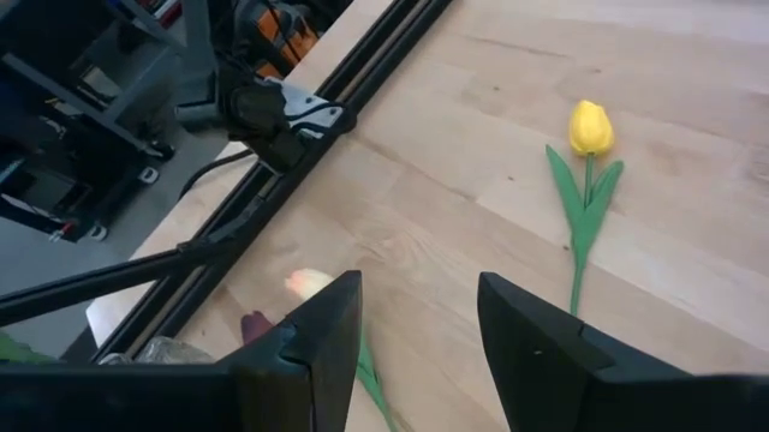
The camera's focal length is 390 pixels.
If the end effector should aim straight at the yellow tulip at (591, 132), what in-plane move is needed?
16.0 cm right / 0.9 cm up
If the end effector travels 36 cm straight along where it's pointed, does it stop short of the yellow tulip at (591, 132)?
no
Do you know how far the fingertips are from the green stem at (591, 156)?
29.0 cm
